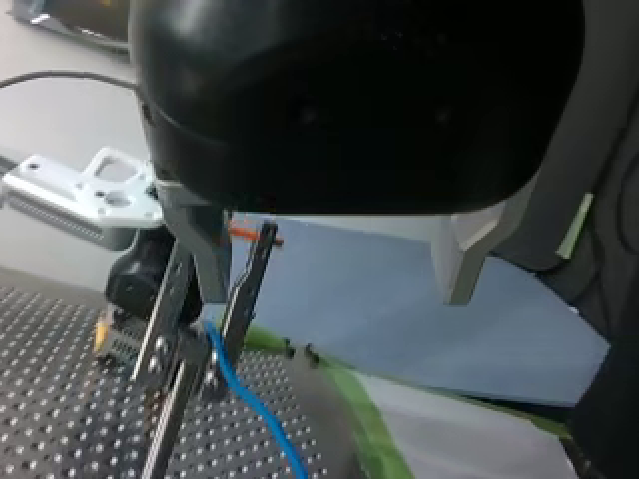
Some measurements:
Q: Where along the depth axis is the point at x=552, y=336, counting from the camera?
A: Roughly 96.9 centimeters.
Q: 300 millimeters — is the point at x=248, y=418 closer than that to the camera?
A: No.
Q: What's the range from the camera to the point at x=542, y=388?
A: Roughly 81.5 centimeters.
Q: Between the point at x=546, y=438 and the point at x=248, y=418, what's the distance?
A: Roughly 41.4 centimeters.
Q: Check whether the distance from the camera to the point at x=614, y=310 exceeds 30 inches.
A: Yes.
